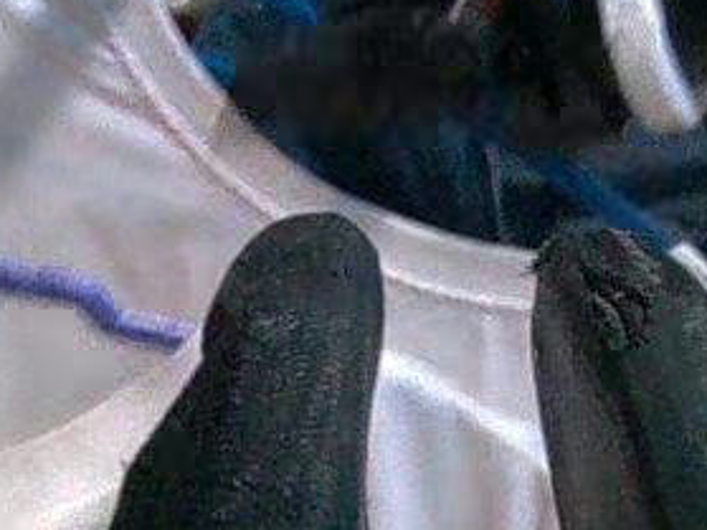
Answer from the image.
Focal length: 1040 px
The spot at pixel column 579, row 498 is at a depth of 81 millimeters.
Looking through the camera, the spot at pixel column 285, row 290 is about 83 millimeters away.
From the lens, the spot at pixel column 482, row 516 is about 245 millimeters away.
Of the spot at pixel column 82, row 125 and the spot at pixel column 687, row 26, the one with the larger depth is the spot at pixel column 82, row 125.
In this image, the depth of the spot at pixel column 77, row 183 is roughly 302 millimeters.
